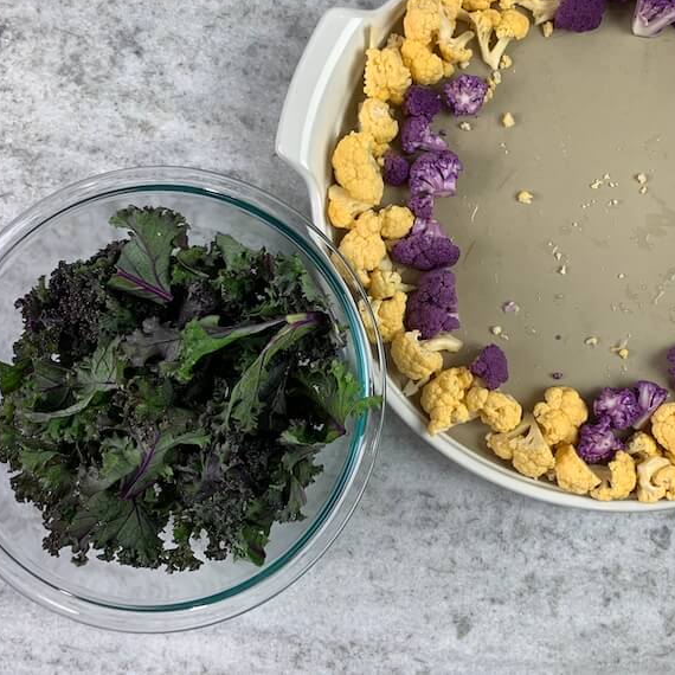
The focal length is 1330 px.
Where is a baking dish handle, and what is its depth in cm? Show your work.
Location: (315, 94)
Endpoints: (299, 172), (344, 8)
Apparent size = √((344 − 299)² + (172 − 8)²) = 170 px
Real size ≈ 8.8 cm
Distance from the camera = focal length × real size / apparent size = 1330 × 8.8 / 170 = 68.8 cm
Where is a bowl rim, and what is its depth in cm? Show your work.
Location: (332, 503)
Endpoints: (94, 624), (225, 177)
Apparent size = √((225 − 94)² + (624 − 177)²) = 466 px
Real size ≈ 22.8 cm
Distance from the camera = focal length × real size / apparent size = 1330 × 22.8 / 466 = 65.1 cm
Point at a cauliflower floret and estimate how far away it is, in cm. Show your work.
Location: (364, 245)
Endpoints: (360, 283), (368, 211)
Apparent size = √((368 − 360)² + (283 − 211)²) = 72 px
Real size ≈ 3.8 cm
Distance from the camera = focal length × real size / apparent size = 1330 × 3.8 / 72 = 70.2 cm
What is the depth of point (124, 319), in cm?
60.1
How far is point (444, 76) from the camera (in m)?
0.719
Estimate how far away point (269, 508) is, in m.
0.609
